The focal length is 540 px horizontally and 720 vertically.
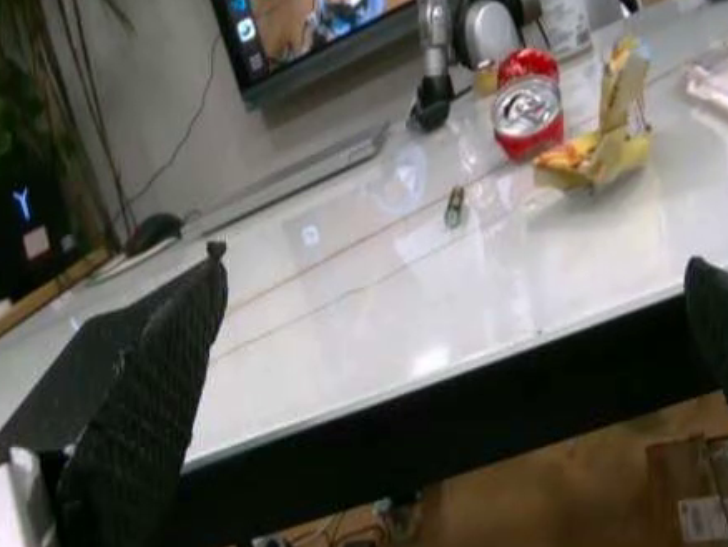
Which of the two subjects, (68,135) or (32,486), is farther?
(68,135)

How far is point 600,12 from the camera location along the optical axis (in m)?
1.02

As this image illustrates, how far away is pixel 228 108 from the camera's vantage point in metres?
2.65

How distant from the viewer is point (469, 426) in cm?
23.1

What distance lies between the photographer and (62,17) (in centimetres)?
249.1

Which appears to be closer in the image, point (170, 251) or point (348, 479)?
point (348, 479)

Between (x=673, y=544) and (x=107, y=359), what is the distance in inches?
36.21

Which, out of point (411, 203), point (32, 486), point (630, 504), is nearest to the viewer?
point (32, 486)

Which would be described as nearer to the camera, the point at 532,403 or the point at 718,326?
the point at 718,326

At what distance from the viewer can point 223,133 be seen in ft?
8.79

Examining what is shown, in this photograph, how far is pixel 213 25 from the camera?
2549 mm

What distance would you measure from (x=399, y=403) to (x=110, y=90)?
2.84 meters

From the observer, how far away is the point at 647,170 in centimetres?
29.7

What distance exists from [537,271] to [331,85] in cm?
241.0

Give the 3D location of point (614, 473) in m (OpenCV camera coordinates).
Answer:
(0.595, 0.357, 1.246)

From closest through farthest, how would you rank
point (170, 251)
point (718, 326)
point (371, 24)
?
point (718, 326), point (170, 251), point (371, 24)

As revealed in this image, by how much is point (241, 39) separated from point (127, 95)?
2.161 feet

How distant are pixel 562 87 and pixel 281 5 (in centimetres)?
206.0

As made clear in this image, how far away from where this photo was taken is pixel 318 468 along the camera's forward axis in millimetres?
249

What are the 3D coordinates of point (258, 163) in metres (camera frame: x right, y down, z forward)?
(-0.518, -0.404, 2.672)

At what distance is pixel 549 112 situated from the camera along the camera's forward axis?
1.290 feet

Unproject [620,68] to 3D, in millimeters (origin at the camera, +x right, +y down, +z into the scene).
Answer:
(123, -73, 249)

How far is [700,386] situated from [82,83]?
9.591ft
